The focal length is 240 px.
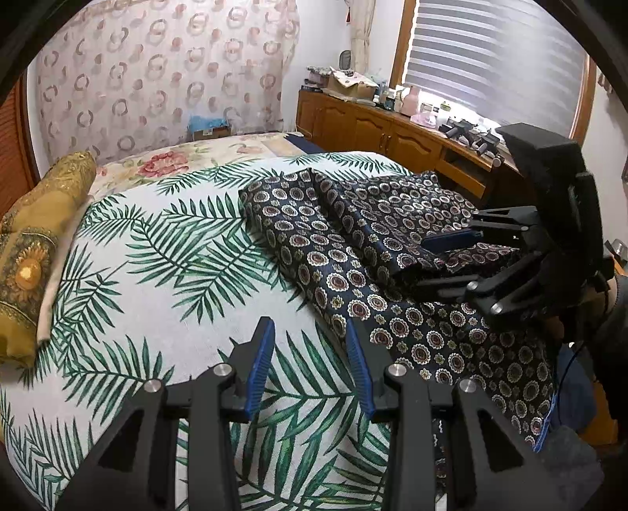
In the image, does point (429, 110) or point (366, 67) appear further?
point (366, 67)

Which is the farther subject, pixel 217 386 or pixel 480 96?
pixel 480 96

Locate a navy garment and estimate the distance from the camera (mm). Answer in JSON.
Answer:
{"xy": [353, 244], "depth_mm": 215}

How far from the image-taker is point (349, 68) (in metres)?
1.71

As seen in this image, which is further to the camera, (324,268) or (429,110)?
(429,110)

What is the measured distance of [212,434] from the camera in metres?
0.05

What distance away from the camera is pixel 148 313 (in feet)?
0.53

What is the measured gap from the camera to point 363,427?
0.13m

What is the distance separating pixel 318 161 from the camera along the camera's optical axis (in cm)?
39.9

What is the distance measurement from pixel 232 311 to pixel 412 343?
0.14 meters

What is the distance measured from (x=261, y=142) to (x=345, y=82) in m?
0.86

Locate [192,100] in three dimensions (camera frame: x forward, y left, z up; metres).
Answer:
(1.461, 0.973, 1.294)

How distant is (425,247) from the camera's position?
0.736ft

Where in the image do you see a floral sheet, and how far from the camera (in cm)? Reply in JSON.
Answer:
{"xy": [165, 161], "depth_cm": 98.0}

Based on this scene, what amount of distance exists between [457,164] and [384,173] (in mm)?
1026

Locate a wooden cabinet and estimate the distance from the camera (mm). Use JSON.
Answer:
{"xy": [373, 130], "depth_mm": 1427}

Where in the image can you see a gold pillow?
(39,244)

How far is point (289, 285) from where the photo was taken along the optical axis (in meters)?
0.20

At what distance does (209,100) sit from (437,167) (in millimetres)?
1791

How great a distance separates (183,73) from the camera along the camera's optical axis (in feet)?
4.13

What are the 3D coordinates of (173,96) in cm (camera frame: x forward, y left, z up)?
(134.3, 110.0, 129.9)

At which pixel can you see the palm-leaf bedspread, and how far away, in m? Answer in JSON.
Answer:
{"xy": [157, 256], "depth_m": 0.204}
